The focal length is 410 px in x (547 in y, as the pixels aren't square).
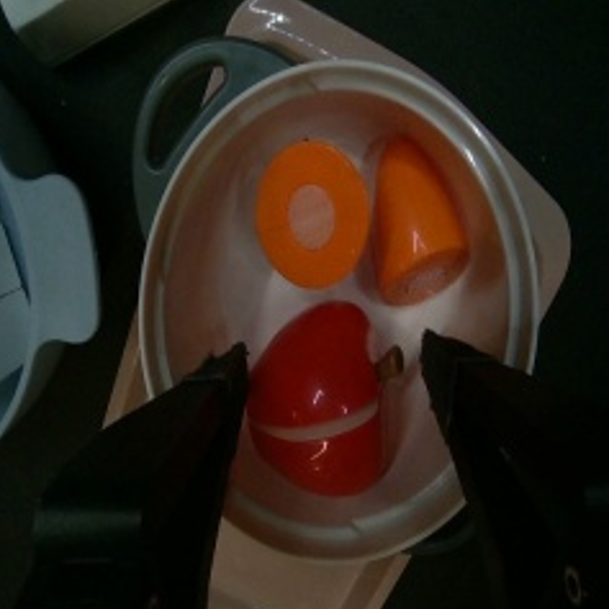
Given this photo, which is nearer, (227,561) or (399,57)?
(399,57)

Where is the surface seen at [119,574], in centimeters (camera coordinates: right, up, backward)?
(-3.2, -3.5, -7.0)

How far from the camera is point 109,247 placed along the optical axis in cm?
17.4

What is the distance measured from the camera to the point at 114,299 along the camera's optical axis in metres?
0.178

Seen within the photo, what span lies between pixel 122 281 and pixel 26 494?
4.01 inches

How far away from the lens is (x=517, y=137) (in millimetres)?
155

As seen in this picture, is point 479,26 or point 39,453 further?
point 39,453

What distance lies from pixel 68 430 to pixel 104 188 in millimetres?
90

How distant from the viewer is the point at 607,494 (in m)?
0.069

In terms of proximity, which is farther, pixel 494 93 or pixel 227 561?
pixel 227 561

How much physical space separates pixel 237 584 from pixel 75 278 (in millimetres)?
144

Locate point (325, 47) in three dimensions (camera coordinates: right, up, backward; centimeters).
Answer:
(0.8, 7.1, -14.9)

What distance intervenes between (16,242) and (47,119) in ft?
0.129

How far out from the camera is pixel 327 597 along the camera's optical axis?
20.4cm

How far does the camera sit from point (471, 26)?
0.489 ft

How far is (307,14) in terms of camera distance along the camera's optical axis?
5.67 inches

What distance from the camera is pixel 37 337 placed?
126 mm
